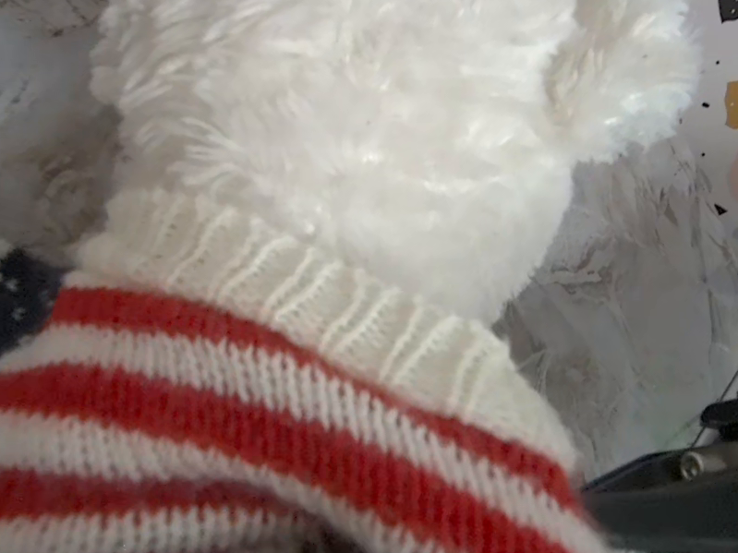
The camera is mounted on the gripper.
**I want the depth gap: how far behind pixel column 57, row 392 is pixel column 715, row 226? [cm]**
about 47 cm

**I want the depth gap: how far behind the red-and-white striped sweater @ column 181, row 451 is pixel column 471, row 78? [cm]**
about 4 cm

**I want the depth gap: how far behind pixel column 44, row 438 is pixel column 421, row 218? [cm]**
about 3 cm

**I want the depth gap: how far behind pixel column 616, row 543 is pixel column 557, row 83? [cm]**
about 3 cm

